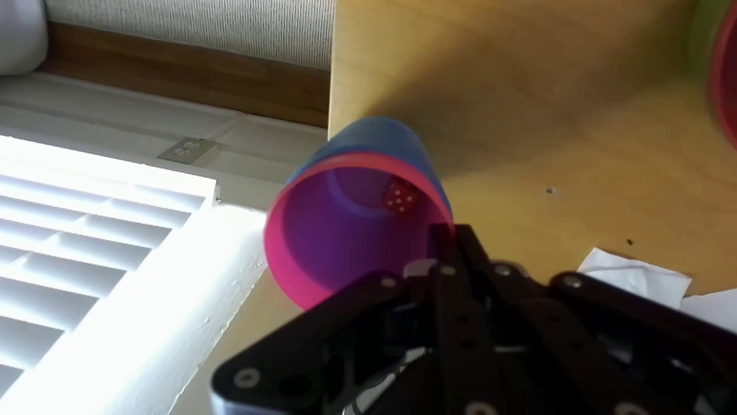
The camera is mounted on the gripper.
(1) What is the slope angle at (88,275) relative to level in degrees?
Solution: 88
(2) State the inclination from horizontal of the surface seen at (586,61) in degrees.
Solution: 0
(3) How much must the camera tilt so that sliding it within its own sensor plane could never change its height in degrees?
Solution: 30
